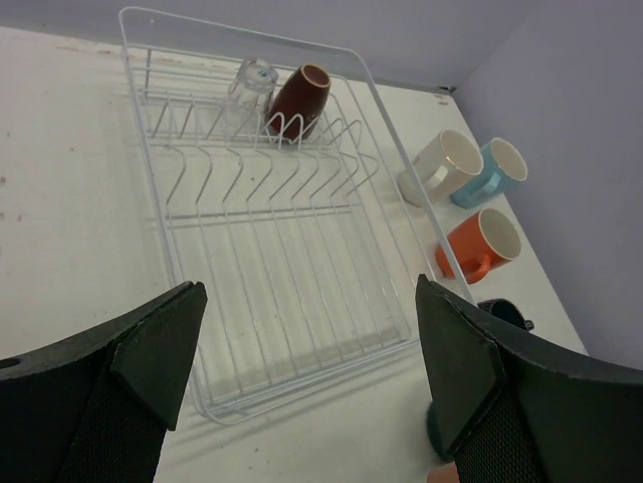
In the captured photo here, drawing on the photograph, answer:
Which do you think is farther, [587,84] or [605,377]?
[587,84]

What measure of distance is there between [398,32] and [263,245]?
482mm

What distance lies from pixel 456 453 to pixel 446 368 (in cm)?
2.2

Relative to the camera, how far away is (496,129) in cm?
84.7

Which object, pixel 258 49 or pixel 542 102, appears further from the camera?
pixel 542 102

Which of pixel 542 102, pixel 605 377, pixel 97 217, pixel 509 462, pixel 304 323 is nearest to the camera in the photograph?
pixel 605 377

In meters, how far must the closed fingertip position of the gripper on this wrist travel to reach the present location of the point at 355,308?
0.35

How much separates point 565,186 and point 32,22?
0.87 meters

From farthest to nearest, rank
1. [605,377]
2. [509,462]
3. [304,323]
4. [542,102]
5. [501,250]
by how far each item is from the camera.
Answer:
[542,102]
[501,250]
[304,323]
[509,462]
[605,377]

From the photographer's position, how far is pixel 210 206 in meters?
0.46

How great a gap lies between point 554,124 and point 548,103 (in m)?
0.04

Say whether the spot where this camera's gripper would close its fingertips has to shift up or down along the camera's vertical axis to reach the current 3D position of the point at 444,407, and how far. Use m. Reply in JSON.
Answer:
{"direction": "down", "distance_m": 0.023}

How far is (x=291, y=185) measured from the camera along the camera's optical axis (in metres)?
0.54

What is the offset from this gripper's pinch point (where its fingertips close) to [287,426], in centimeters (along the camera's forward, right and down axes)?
(24.6, -3.2, 15.9)

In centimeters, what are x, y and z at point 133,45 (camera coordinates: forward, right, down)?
(43.2, -21.7, -22.1)

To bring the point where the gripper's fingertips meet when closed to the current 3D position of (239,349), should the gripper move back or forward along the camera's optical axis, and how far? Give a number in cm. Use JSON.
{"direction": "forward", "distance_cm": 25.7}

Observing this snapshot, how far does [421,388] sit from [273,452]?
0.20 metres

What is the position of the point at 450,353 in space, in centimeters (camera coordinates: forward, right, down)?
(10.9, 3.4, 3.0)

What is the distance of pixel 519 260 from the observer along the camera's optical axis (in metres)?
0.71

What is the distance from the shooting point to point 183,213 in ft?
1.45

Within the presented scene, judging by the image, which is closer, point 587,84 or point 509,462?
point 509,462

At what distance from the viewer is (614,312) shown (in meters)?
0.69

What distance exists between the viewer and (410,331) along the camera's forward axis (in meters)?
0.52

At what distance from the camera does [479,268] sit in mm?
522

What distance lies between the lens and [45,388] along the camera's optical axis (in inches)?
2.65

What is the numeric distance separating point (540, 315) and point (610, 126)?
35.0 cm

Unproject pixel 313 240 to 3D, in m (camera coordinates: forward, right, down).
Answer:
(0.512, -0.018, -0.005)
